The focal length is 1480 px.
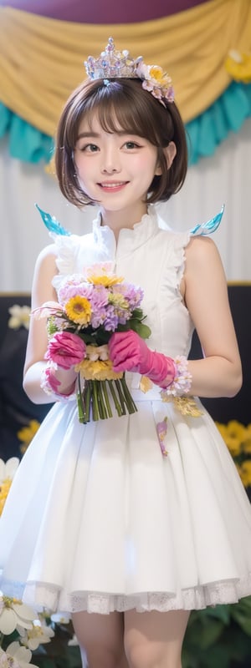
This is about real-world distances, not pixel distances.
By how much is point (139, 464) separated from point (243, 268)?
2673mm

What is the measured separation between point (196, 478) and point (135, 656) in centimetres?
33

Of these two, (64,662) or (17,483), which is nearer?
(17,483)

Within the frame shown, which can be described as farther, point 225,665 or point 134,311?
point 225,665

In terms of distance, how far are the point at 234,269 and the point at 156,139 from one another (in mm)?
2396

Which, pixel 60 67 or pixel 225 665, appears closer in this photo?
pixel 225 665

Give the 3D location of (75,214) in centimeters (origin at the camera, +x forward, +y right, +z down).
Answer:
(518, -17, -42)

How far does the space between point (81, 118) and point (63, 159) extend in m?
0.20

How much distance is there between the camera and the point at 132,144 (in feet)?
9.11

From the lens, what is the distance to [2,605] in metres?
2.81

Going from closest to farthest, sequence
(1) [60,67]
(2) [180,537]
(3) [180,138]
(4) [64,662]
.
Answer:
(2) [180,537], (3) [180,138], (4) [64,662], (1) [60,67]

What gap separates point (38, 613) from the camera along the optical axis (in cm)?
341

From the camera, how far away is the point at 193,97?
188 inches

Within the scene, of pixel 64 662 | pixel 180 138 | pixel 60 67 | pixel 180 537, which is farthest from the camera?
pixel 60 67

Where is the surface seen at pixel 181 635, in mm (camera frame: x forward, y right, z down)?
(2558, 98, 522)

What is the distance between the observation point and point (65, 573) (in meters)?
2.46

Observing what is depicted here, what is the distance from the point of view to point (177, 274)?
2815mm

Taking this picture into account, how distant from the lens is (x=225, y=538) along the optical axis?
248cm

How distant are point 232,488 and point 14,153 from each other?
250cm

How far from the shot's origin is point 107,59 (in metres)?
2.84

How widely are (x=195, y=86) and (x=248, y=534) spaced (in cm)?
238

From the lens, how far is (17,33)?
15.8ft

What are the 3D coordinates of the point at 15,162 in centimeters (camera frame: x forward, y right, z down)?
(516, -38, -60)
